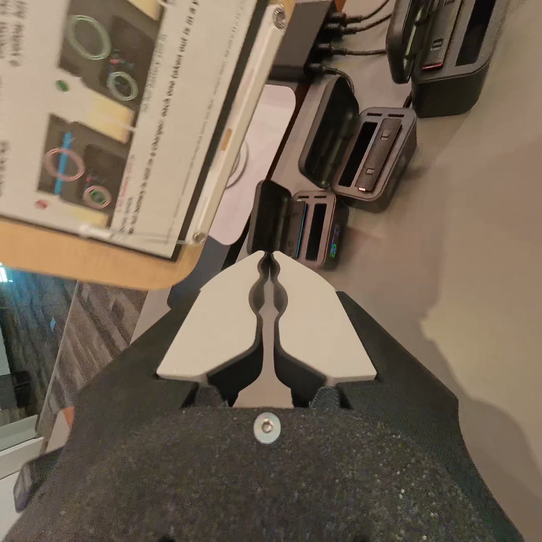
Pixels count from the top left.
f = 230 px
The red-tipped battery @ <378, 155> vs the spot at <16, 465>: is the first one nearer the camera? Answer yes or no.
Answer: yes
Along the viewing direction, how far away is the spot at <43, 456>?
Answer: 37.8 cm
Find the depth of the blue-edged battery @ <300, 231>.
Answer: 22.1 cm
